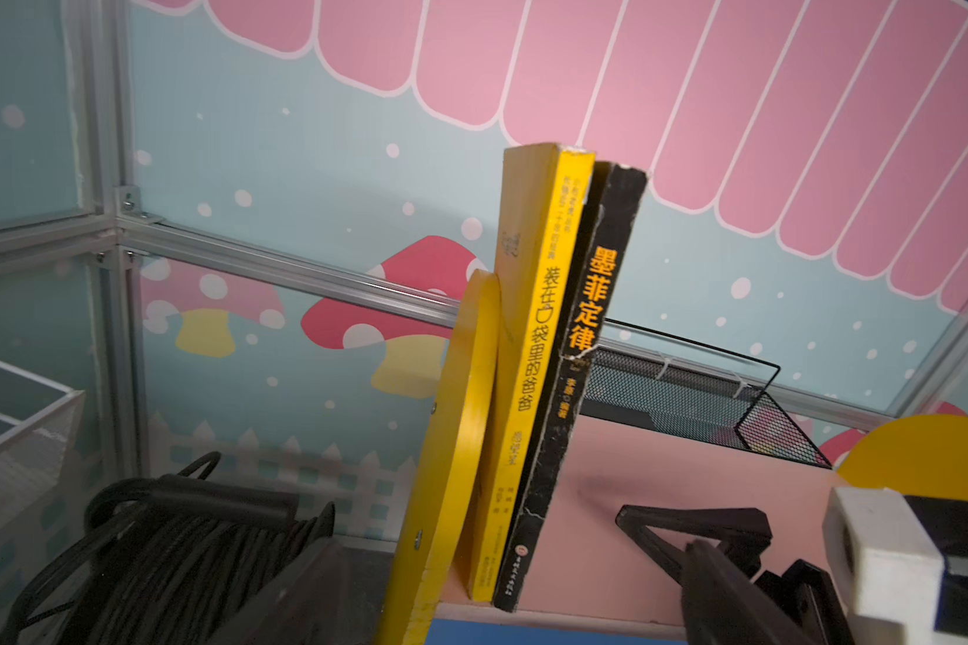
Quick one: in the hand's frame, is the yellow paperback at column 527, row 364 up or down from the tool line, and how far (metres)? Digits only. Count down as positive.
-0.008
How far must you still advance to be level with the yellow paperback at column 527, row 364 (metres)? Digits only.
0.076
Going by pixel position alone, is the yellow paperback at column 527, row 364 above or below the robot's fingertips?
above
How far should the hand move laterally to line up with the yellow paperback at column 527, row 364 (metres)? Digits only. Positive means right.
0.008
